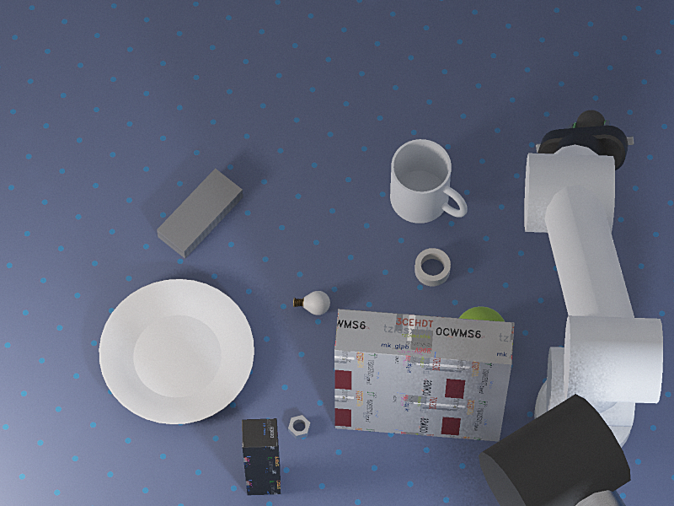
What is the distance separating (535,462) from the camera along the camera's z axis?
9.031 feet

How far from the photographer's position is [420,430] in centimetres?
353.4

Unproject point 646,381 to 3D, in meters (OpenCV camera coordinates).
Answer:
(0.351, 0.146, 3.097)

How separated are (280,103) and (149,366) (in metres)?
0.421

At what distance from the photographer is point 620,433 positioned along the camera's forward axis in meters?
3.515

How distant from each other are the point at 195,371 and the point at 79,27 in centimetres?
53.7

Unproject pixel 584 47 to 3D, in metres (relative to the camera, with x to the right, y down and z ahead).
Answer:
(0.342, -0.283, 3.771)

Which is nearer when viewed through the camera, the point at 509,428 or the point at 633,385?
the point at 633,385

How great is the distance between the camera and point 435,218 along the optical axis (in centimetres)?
366.9

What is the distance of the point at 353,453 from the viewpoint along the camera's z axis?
3.542 meters

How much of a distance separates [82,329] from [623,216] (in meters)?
0.740

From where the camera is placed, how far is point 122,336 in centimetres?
359.4

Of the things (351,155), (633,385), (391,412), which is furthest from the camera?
(351,155)

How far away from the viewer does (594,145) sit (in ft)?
11.346

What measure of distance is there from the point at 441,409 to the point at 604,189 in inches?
14.02

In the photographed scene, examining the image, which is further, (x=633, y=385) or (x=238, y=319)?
(x=238, y=319)

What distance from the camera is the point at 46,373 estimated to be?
3586 mm

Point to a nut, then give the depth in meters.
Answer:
(296,421), 3.551 meters
